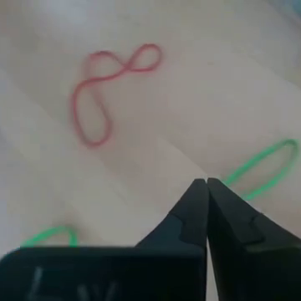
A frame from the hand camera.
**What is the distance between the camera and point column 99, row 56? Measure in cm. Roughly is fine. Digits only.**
26

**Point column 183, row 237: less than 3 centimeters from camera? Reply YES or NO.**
NO

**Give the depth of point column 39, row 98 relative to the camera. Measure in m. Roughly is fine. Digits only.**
0.27

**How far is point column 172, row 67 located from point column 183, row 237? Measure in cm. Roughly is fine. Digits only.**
19

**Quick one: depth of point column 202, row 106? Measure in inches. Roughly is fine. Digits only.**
9

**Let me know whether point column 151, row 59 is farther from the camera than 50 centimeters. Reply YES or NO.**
NO

